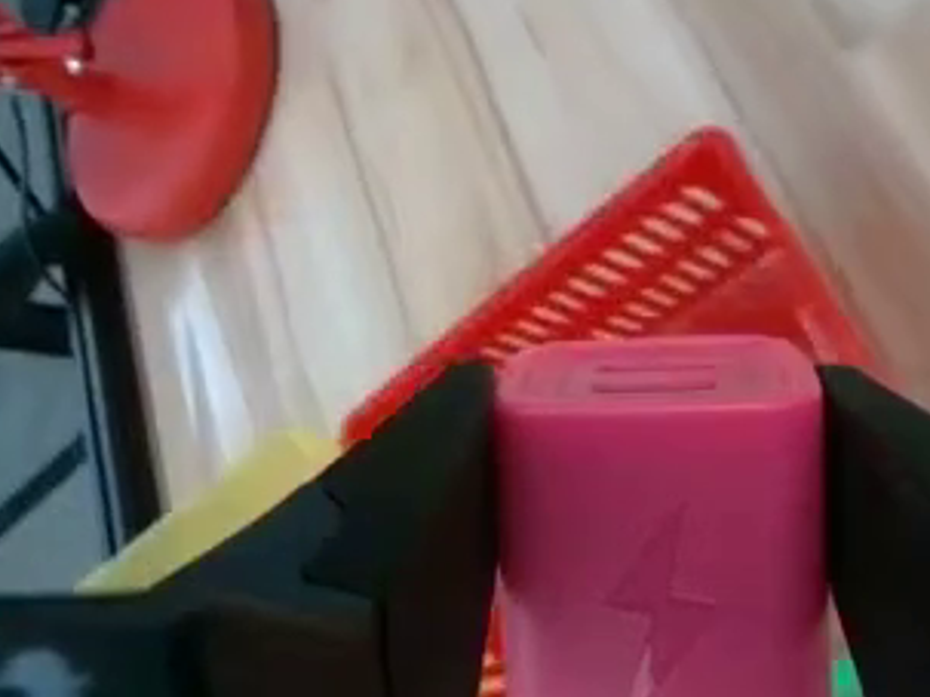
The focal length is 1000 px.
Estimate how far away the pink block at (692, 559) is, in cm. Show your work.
Actual size ≈ 3.1 cm
Opposite edges: (497, 563), (823, 557)
Size in pixels = √((823 - 497)² + (563 - 557)²) = 326 px
Distance from the camera = focal length × actual size / size in pixels = 1000 × 3.1 / 326 = 9.5 cm
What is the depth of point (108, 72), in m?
0.48
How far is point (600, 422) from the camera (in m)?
0.09
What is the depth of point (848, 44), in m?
0.28
